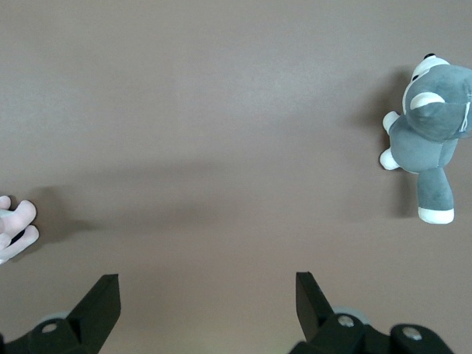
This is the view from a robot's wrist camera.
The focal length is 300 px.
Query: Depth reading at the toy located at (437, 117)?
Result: 43.5 cm.
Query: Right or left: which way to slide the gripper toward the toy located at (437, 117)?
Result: Right.
